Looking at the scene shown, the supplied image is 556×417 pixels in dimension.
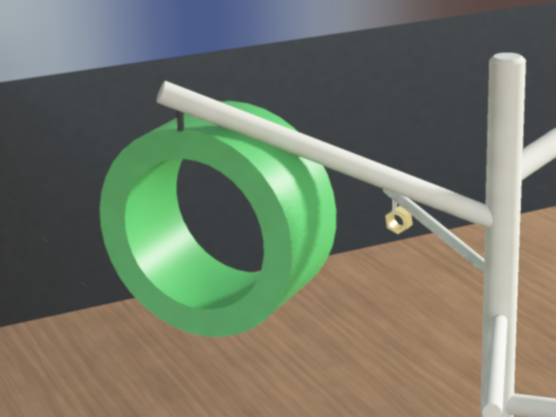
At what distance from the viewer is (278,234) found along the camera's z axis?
24.05 inches

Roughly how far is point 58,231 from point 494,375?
3.110m

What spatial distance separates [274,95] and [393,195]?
404.4cm

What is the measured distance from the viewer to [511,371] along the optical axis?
0.677m

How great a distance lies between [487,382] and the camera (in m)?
0.552

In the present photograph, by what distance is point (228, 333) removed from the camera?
64.3 centimetres

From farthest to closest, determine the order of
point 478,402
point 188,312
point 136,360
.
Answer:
1. point 136,360
2. point 478,402
3. point 188,312

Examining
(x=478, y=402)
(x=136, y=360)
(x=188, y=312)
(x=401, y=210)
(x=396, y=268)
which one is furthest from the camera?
(x=396, y=268)

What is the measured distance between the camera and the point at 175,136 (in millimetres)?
619

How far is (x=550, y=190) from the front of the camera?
12.364ft

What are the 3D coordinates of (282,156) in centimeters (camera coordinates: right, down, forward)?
(0.2, -2.4, 62.3)

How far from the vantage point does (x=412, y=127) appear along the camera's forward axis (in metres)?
4.363

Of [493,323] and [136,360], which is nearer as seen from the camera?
[493,323]

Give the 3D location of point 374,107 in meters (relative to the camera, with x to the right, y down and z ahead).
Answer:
(0.332, -0.347, 4.589)

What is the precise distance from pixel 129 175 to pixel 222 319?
0.082 m

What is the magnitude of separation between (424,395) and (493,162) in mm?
475

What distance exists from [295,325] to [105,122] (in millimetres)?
3392

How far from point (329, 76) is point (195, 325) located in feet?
14.361

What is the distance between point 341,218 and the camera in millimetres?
3618

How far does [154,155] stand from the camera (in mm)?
628

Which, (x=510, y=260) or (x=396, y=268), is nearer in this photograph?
(x=510, y=260)

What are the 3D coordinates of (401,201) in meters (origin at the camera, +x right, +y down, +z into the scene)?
(0.068, -0.004, 0.738)
